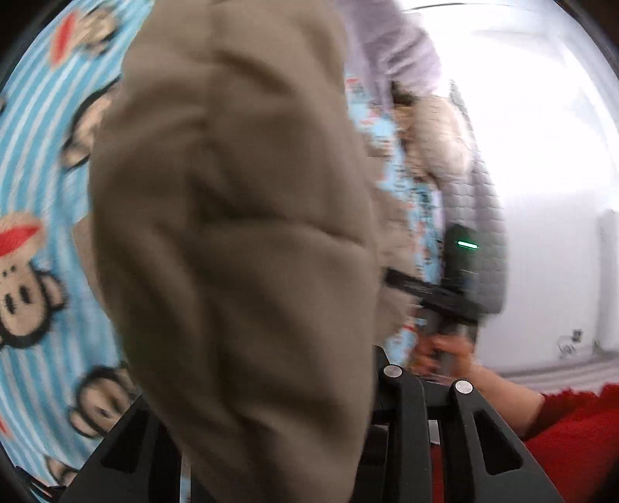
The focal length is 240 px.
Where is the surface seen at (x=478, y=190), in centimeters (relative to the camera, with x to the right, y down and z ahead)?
(92.8, -40.3, 103.2)

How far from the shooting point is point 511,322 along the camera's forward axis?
1.105m

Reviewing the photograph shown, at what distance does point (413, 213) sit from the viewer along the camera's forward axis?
0.802 m

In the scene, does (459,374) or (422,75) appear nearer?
(459,374)

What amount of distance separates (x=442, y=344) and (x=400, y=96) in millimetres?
874

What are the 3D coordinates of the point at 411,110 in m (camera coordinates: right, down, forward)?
(0.386, -0.581, 0.712)

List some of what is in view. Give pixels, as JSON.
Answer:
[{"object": "bright white wall", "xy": [542, 194]}, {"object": "grey quilted garment", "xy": [487, 216]}]

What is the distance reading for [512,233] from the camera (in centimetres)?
95.2

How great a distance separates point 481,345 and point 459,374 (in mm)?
1475

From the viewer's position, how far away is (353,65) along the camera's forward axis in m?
0.489

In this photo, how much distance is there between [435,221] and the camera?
0.888m

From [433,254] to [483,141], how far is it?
2.797 feet

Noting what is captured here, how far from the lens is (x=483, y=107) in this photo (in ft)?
3.054

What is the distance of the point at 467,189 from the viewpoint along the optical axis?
41.91 inches

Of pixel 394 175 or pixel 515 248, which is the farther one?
pixel 515 248

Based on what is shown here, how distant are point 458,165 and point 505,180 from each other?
1.875 feet

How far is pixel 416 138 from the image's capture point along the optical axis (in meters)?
0.725

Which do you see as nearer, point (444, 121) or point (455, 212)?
point (444, 121)
